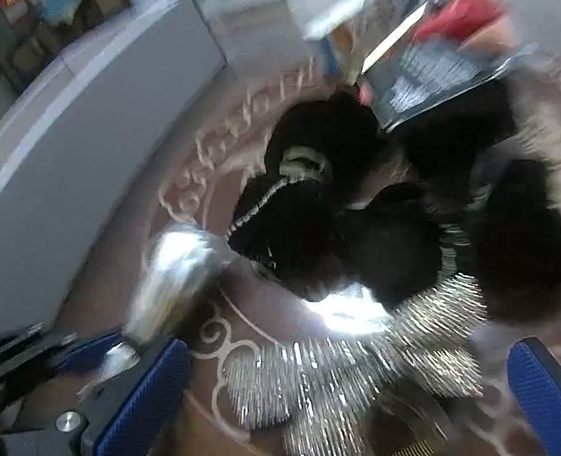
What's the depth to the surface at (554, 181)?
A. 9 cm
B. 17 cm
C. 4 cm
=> B
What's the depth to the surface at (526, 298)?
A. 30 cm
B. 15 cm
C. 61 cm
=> B
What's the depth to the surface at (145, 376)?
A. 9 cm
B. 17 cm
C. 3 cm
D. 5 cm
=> A
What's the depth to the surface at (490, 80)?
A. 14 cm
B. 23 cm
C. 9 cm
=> A
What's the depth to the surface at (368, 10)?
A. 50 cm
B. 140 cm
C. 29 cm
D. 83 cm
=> C
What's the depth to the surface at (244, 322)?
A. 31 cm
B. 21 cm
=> B
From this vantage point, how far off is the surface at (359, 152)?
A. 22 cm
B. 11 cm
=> A
